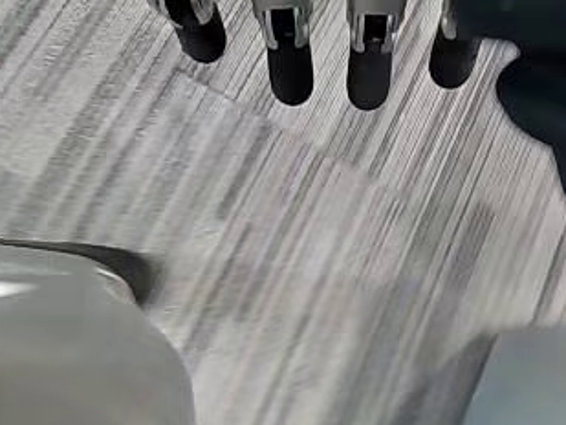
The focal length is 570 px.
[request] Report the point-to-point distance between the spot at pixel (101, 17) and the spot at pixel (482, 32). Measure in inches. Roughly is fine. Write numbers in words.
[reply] twenty-four inches
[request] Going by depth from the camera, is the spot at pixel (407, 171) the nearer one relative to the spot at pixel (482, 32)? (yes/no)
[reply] no
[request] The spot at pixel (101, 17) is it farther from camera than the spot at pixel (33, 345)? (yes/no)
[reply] yes
